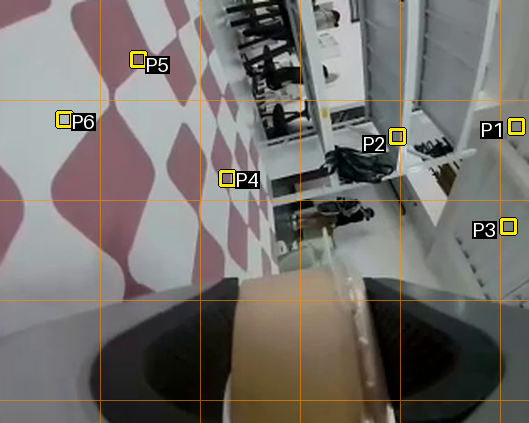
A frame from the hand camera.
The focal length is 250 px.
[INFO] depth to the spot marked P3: 2.22 meters
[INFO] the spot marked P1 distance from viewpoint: 1.67 meters
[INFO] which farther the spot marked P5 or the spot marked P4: the spot marked P4
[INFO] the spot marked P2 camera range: 1.32 meters
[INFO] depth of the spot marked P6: 0.12 meters
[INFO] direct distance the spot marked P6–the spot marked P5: 0.11 meters
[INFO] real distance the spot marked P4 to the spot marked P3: 3.44 meters
